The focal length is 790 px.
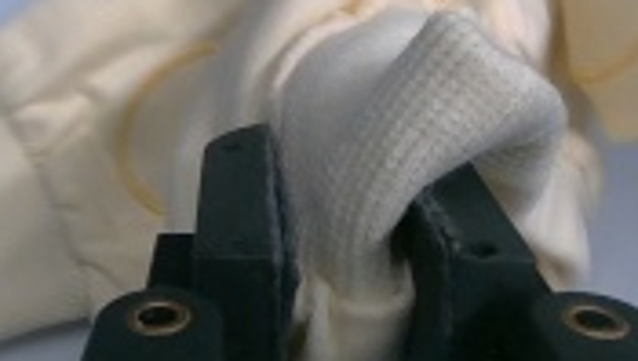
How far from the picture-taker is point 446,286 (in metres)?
0.08

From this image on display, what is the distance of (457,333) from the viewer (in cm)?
8.0

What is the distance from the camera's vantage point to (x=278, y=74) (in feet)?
0.37

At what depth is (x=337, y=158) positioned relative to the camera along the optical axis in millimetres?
94

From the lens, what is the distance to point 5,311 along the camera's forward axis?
22.7 centimetres

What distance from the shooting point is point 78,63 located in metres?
0.24

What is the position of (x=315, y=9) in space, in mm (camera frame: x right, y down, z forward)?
(-1, -26, 117)

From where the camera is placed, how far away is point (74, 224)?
233 millimetres

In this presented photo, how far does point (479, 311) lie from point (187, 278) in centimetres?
3.0

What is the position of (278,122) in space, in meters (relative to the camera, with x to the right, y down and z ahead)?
(-0.006, -0.008, 0.110)

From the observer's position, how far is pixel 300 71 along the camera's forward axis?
0.11 metres

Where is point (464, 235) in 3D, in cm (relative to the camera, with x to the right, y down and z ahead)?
(1.5, 0.6, 8.4)

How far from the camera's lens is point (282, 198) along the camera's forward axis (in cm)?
9.8

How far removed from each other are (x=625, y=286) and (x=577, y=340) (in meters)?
0.25
